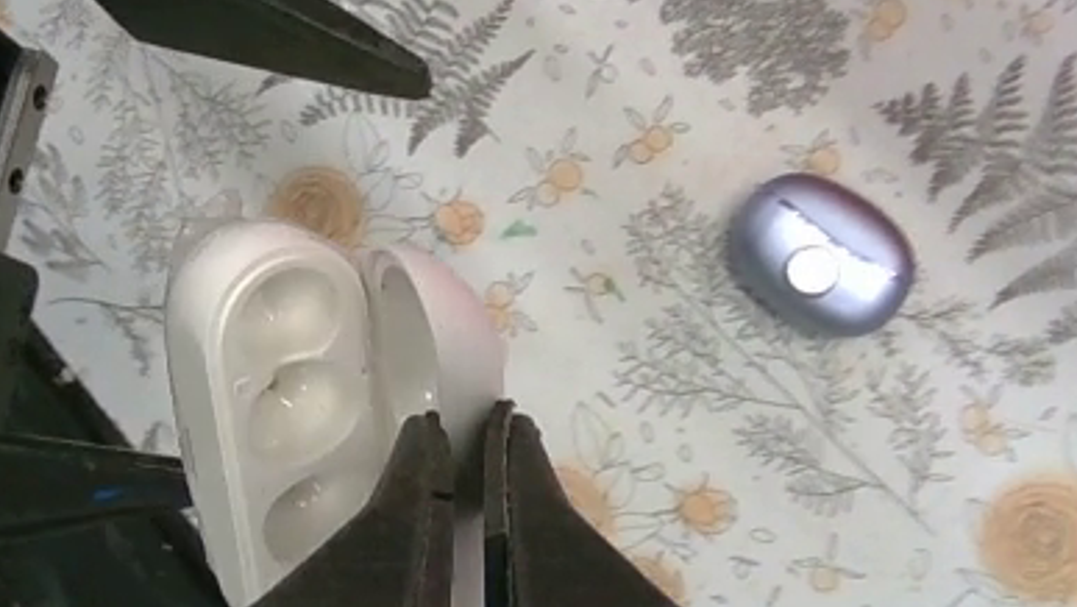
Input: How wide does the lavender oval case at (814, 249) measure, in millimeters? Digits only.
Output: 62
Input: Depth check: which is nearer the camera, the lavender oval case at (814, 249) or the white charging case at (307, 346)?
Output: white charging case
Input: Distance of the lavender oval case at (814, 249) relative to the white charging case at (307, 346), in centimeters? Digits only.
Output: 26.1
